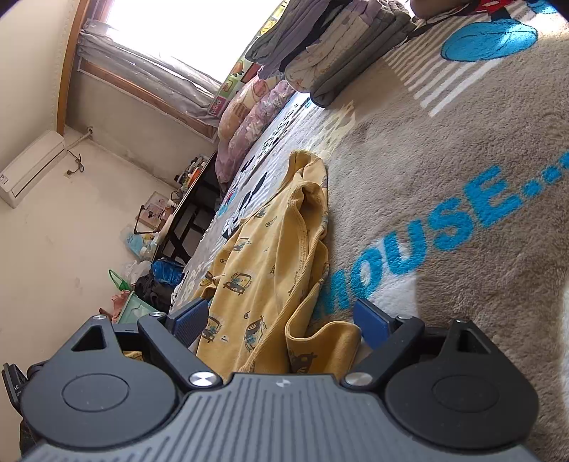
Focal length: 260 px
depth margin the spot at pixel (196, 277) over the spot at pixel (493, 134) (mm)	619
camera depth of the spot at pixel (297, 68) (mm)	401
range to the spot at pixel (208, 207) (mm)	2461
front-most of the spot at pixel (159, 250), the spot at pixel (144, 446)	spot at pixel (144, 446)
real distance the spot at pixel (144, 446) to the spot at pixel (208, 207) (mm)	2541
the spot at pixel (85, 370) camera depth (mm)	48
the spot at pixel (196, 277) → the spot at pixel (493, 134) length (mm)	730
